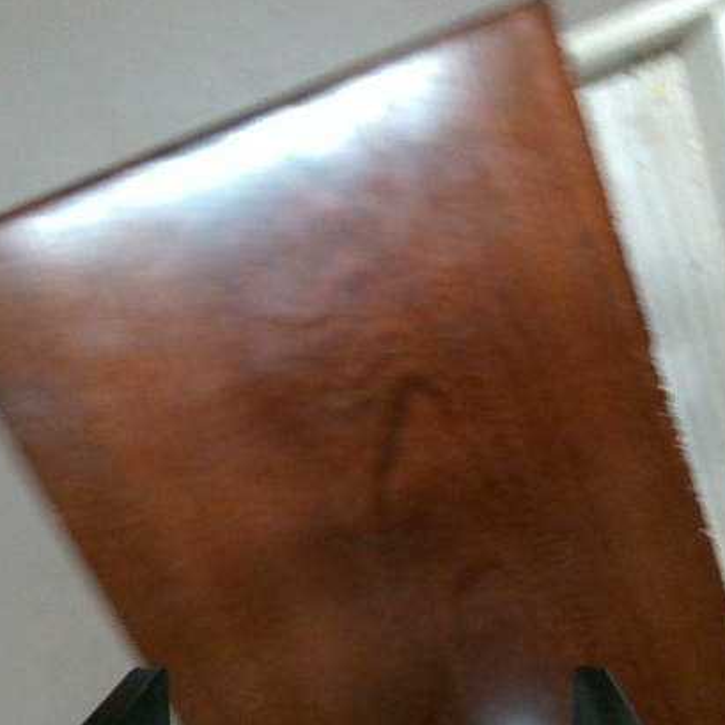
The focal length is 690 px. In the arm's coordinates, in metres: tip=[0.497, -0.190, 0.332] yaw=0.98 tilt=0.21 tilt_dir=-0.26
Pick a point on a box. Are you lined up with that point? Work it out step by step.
Box: at (339, 451)
Where the gripper would land: (368, 488)
Offset right in the image ≈ -0.011 m
Offset up in the image ≈ 0.017 m
Image right, in the arm's axes = (cos(yaw), sin(yaw)) = (cos(0.98), sin(0.98)) = (0.557, 0.830)
Image up, in the arm's axes = (-sin(yaw), cos(yaw)) = (-0.830, 0.557)
Move = offset right × image right + offset up × image up = -0.011 × (0.557, 0.830) + 0.017 × (-0.830, 0.557) = (-0.020, 0.000) m
Target = tip + move = (0.497, -0.190) + (-0.020, 0.000) = (0.477, -0.190) m
Distance to move = √((-0.020)² + 0.000²) = 0.02000 m
Lined up (within 0.02 m)? 0.02000 ≥ 0.02, so no
